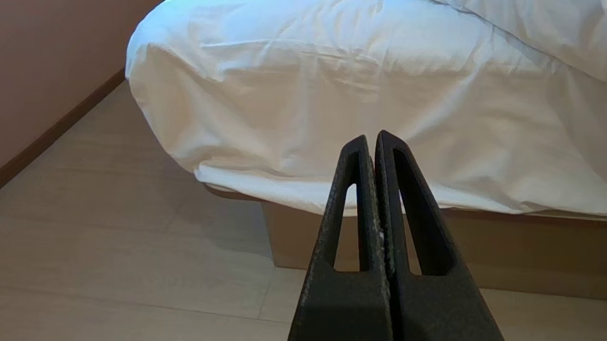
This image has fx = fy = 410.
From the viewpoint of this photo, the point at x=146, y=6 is 181.8 cm away.
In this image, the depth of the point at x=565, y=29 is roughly 42.6 cm.
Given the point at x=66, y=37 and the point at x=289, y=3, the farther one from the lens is the point at x=66, y=37.
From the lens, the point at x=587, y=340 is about 73.1 cm away.
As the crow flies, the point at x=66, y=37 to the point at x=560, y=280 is 161.8 cm.
